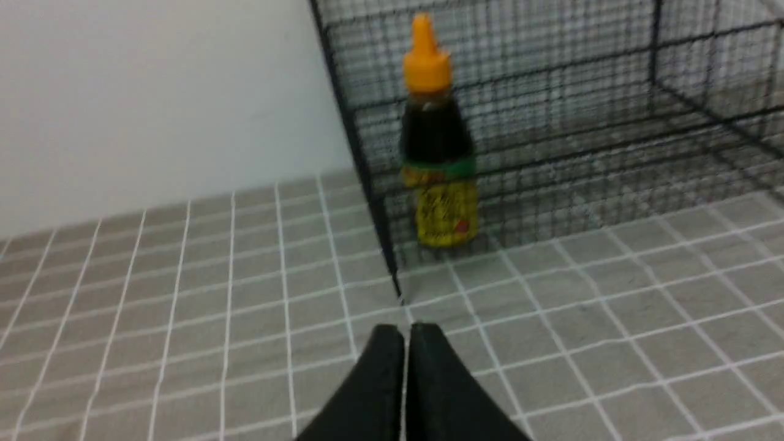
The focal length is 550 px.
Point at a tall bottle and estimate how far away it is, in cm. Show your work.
Position in the image: (437, 143)
Endpoints: (402, 133), (467, 128)
Size in the image = √((467 − 402)² + (133 − 128)²) = 65 px
Real size ≈ 4.6 cm
Depth = focal length × real size / size in the image = 550 × 4.6 / 65 = 38.9 cm
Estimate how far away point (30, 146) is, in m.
0.55
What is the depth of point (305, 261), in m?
0.50
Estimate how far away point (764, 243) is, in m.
0.44
